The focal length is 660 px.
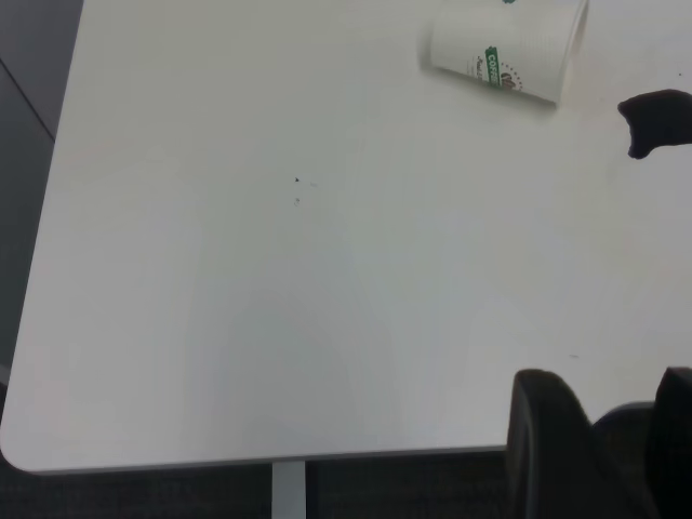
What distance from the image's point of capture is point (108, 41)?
0.64 m

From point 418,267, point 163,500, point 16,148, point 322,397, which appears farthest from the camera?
point 163,500

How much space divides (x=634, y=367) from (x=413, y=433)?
170 millimetres

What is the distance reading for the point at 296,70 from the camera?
623mm

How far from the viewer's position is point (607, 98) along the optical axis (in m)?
0.60

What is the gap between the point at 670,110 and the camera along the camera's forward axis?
0.59 meters

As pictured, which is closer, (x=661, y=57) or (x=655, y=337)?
(x=655, y=337)

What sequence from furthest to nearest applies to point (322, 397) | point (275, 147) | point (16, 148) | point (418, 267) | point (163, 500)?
point (163, 500)
point (16, 148)
point (275, 147)
point (418, 267)
point (322, 397)

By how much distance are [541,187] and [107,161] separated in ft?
1.23

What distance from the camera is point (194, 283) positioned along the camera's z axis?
1.729ft

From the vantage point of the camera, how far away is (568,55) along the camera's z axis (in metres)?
0.54

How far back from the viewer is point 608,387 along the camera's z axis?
1.586 feet

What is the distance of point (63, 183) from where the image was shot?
57.2 cm

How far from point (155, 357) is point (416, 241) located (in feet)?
0.73

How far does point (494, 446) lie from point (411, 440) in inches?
2.29

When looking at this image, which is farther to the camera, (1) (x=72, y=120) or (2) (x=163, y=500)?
(2) (x=163, y=500)

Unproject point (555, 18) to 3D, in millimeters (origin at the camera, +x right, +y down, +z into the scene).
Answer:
(162, -200, 536)

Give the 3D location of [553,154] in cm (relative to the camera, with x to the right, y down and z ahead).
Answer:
(17.2, -9.8, 57.5)

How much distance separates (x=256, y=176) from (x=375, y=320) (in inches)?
6.60

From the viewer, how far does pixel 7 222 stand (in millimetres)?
1006

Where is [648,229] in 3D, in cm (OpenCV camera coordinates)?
(23.8, -3.1, 54.1)

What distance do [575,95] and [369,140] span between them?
19.2 cm

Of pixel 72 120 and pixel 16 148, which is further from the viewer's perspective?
pixel 16 148
